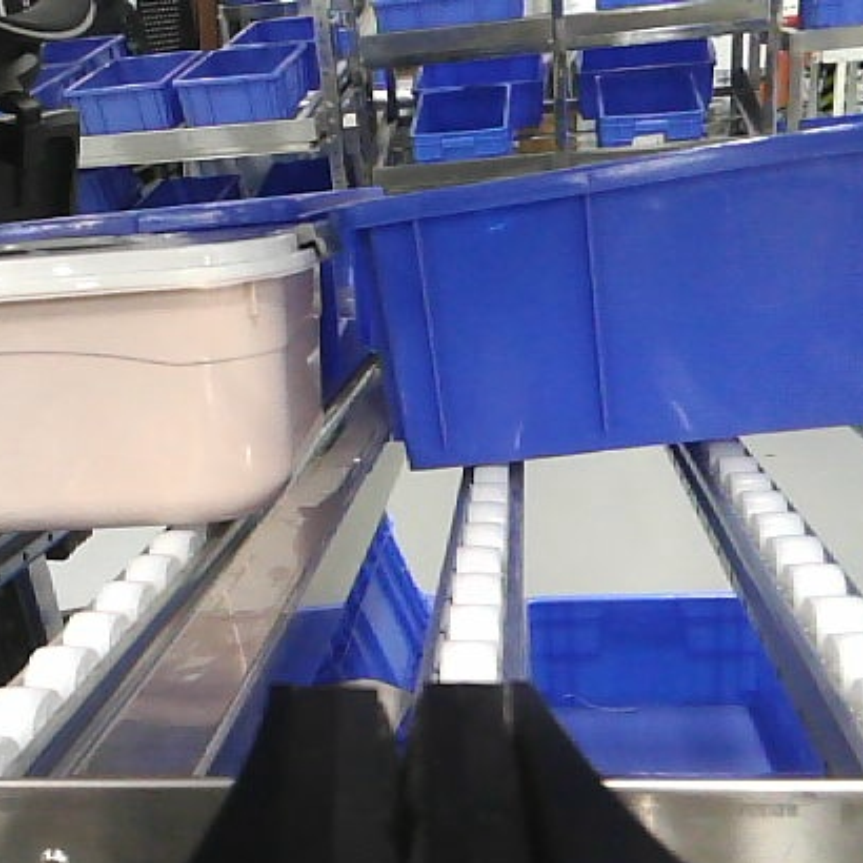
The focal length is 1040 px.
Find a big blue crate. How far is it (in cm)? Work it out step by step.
Location: (727, 276)
Opposite edges: (698, 150), (726, 437)
Size in pixels = √((726 - 698)² + (437 - 150)²) = 288 px
Actual size ≈ 16.7 cm
Distance from the camera = focal length × actual size / size in pixels = 1040 × 16.7 / 288 = 60.3 cm
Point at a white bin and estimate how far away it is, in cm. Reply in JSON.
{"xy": [55, 379], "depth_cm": 54.0}
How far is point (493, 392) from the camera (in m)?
0.62
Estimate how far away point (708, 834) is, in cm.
26.8
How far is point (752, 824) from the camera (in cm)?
26.7
